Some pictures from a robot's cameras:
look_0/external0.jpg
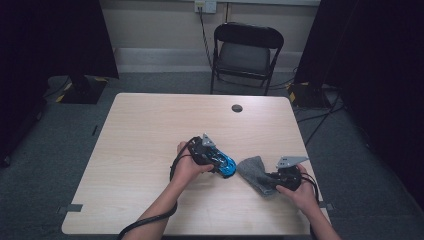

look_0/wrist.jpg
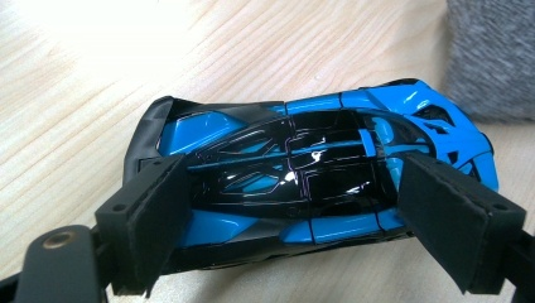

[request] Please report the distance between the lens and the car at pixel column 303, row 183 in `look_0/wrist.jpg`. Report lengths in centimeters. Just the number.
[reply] 9.0
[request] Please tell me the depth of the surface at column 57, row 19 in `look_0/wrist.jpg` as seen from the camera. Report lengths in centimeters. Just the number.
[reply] 18.5
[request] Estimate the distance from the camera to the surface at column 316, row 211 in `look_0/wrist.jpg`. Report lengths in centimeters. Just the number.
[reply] 8.8
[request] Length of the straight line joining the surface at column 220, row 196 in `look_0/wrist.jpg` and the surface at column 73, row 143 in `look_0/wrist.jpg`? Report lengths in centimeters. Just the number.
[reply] 10.3
